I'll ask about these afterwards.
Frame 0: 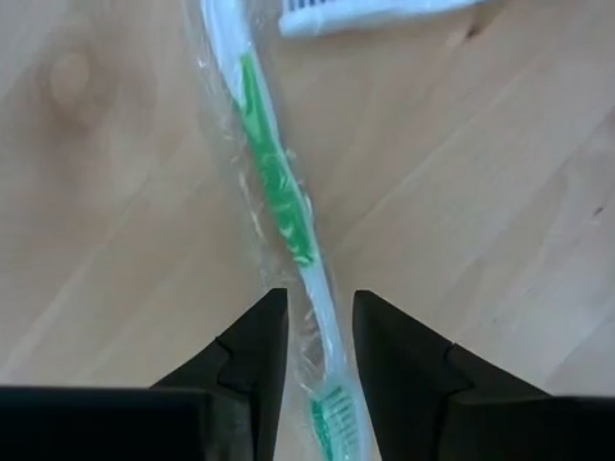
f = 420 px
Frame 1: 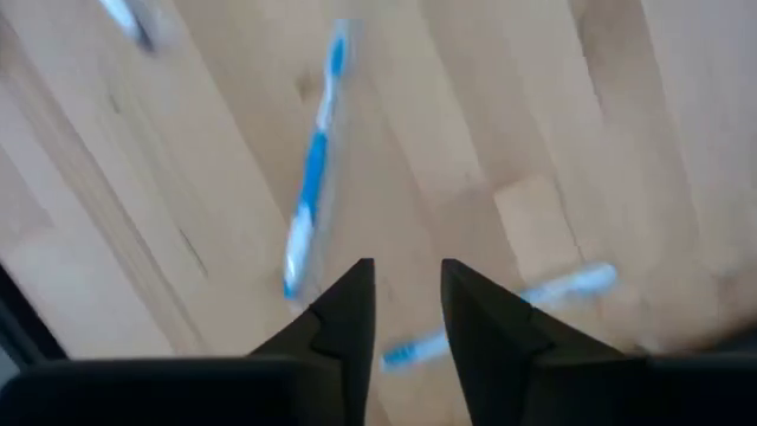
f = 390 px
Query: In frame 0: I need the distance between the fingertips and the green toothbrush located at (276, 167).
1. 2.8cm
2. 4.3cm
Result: 2. 4.3cm
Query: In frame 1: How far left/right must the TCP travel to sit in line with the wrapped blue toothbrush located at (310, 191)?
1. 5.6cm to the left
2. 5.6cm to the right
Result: 1. 5.6cm to the left
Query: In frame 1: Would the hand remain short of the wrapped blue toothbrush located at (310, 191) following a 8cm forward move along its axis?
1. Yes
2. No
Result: 1. Yes
